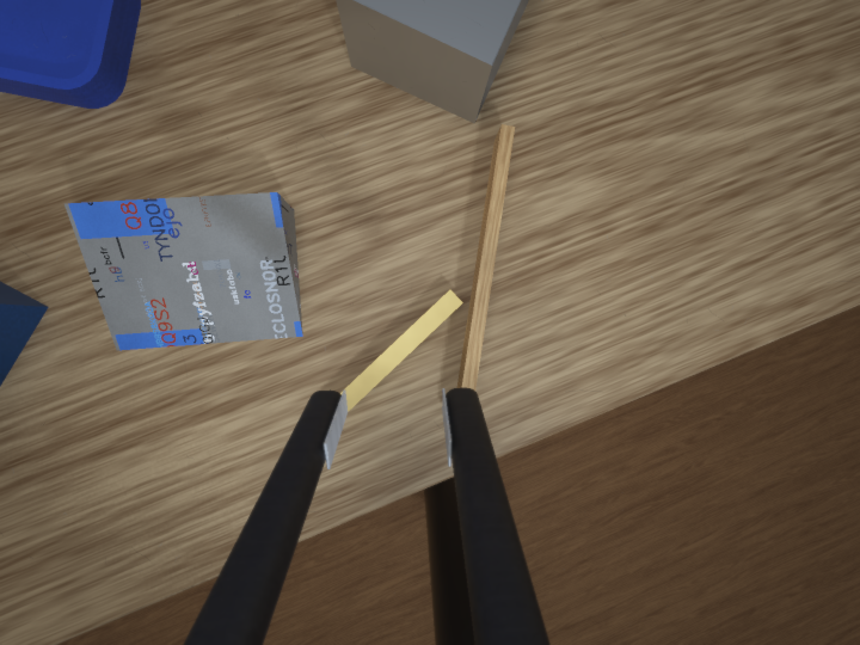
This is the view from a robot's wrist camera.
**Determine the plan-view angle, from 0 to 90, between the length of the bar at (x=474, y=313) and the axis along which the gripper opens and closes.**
approximately 80°

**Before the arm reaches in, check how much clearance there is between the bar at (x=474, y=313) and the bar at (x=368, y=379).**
approximately 0.5 centimetres

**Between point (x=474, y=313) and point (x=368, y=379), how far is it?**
approximately 7.2 centimetres

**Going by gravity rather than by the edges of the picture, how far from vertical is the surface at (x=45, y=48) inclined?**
approximately 90°

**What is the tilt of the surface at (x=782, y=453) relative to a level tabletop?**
approximately 0°

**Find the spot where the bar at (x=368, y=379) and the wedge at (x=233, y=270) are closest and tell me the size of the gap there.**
approximately 4.0 centimetres

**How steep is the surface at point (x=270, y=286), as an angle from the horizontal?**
approximately 19°

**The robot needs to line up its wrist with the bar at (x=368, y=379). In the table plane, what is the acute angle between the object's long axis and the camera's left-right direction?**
approximately 43°

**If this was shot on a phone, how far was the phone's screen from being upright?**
approximately 87°

